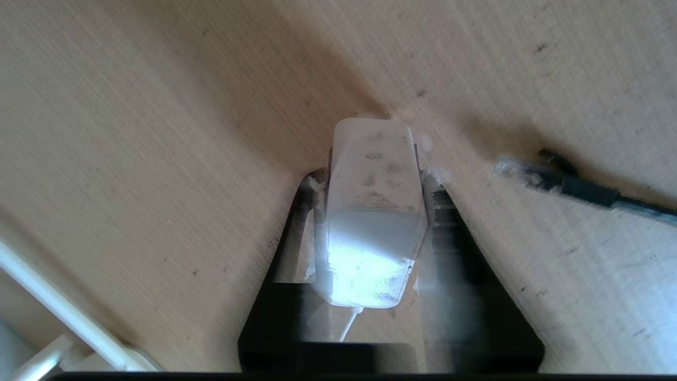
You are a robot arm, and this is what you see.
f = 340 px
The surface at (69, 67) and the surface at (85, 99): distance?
1.8 centimeters.
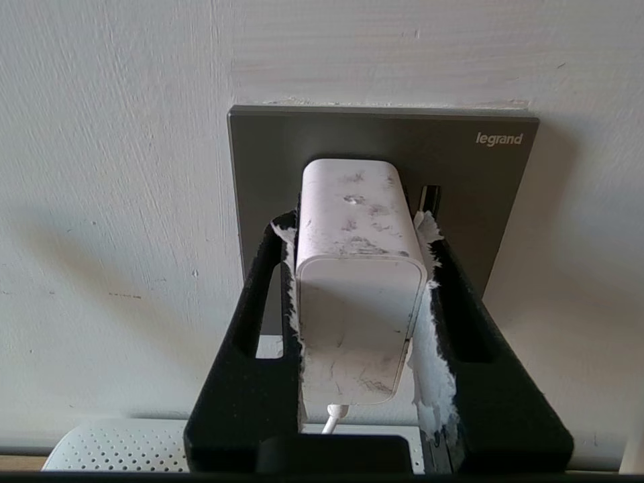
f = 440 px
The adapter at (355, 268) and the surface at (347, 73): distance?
6.5 centimeters.
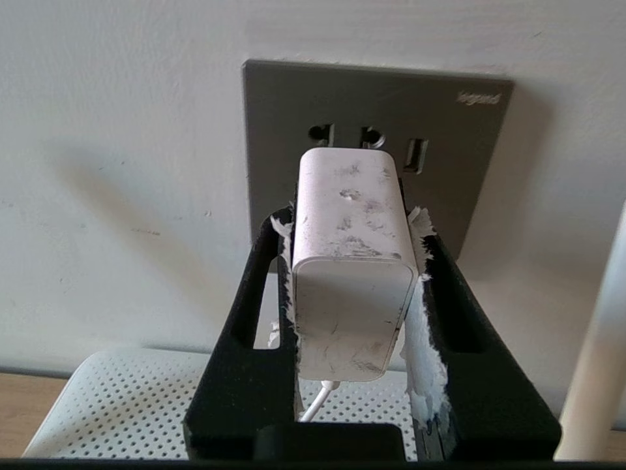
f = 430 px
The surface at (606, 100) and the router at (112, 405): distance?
25.6 centimeters.
